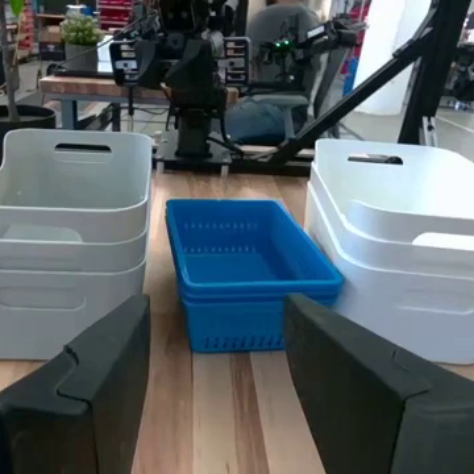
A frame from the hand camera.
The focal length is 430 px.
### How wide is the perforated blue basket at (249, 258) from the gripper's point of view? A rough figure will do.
12 centimetres

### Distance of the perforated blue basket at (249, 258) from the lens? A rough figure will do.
46 centimetres

